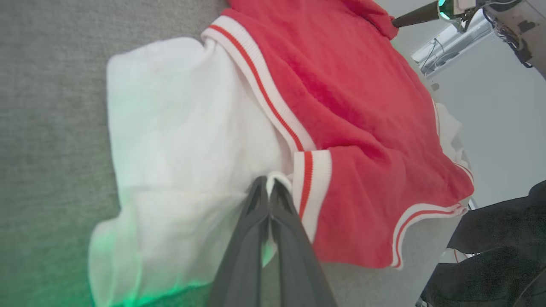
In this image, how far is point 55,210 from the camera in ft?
0.220

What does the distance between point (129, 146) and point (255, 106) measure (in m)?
0.072

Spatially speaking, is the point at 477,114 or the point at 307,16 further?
the point at 477,114

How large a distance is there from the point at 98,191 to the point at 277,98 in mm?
99

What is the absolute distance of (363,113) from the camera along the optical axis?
6.86 inches

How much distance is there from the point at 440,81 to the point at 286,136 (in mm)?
1543

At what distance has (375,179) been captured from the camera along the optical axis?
0.146 metres

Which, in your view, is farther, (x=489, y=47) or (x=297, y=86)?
(x=489, y=47)

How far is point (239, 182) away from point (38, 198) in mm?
71

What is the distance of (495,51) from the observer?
99.5 centimetres

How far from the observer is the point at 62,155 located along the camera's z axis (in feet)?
0.238

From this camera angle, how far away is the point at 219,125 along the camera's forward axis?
10.8cm

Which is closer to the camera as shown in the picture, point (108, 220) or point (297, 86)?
point (108, 220)

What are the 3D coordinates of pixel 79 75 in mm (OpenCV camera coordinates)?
(-79, -30, 84)

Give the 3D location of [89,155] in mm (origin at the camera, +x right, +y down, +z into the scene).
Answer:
(-68, 3, 77)

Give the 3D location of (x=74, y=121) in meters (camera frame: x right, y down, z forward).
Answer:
(-0.075, -0.010, 0.077)

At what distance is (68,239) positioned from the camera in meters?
0.067

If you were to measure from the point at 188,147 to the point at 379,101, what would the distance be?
19.4 cm

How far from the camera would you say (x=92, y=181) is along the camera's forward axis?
75 millimetres

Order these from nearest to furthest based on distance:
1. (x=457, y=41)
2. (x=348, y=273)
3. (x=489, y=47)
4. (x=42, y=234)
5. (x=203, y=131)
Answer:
(x=42, y=234), (x=203, y=131), (x=348, y=273), (x=489, y=47), (x=457, y=41)

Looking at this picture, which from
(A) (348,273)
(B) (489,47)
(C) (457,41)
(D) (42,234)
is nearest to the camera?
(D) (42,234)

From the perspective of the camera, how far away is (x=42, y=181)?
0.221 ft
